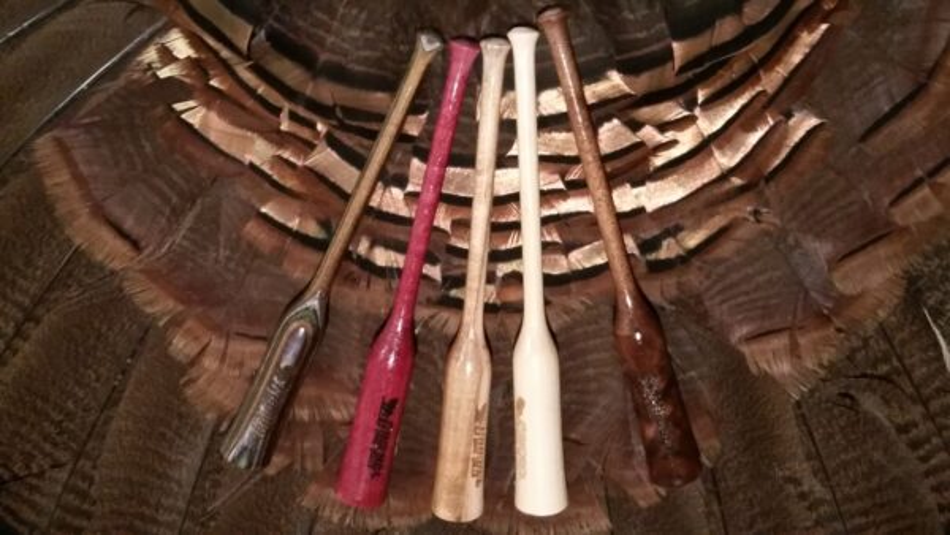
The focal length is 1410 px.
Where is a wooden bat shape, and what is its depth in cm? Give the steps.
Pixel: (532, 326)
Edge pixels: (523, 27), (542, 512)
Span in pixels = sqrt((542 - 523)^2 + (512 - 27)^2) = 485 px
Actual span: about 20.3 cm
Distance = focal length * actual span / span in pixels = 1410 * 20.3 / 485 = 59.0 cm
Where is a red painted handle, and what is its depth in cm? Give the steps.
Pixel: (399, 322)
Edge pixels: (355, 505), (466, 40)
Span in pixels = sqrt((466 - 355)^2 + (505 - 40)^2) = 478 px
Actual span: about 20.0 cm
Distance = focal length * actual span / span in pixels = 1410 * 20.0 / 478 = 59.0 cm
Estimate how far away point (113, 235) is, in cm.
60.2
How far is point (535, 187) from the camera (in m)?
0.587
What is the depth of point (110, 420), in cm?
61.5
